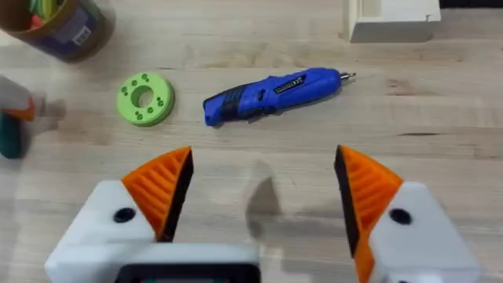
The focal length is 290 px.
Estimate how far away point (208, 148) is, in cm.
43.9
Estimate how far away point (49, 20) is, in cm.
41.7
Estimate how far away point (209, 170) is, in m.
0.431
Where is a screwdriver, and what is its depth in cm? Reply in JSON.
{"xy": [270, 93], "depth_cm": 40.3}
